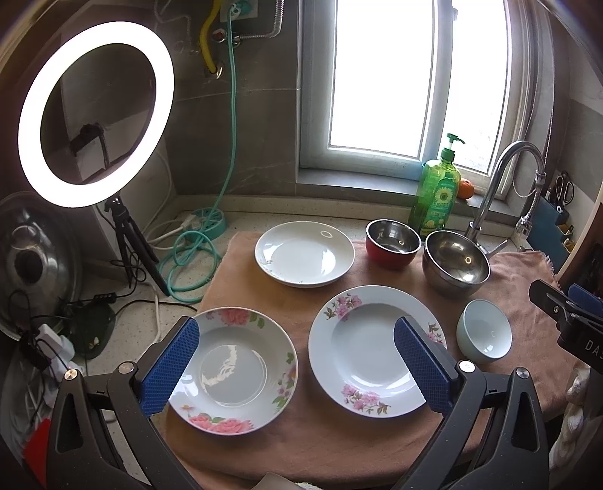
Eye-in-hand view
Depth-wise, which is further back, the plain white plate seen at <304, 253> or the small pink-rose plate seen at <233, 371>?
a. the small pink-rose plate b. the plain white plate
b
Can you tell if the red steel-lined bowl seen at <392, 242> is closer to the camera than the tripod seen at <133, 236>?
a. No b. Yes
a
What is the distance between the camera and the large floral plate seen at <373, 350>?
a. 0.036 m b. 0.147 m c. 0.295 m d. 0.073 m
c
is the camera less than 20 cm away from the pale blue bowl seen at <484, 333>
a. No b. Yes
a
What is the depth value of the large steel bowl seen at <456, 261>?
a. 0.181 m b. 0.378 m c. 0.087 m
b
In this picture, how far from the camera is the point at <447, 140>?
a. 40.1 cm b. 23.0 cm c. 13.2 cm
a
